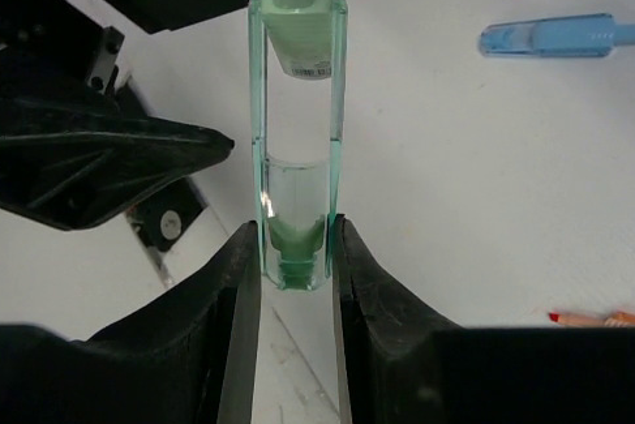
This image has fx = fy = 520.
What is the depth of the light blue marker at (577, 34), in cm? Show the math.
True size ≈ 2.6 cm
Endpoints: (577, 16), (577, 56)
Size in pixels = 56 − 16 = 40 px
Depth = focal length × true size / size in pixels = 520 × 2.6 / 40 = 33.8 cm
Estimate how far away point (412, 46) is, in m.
0.403
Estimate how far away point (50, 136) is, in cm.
16.0
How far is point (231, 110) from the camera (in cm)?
50.6
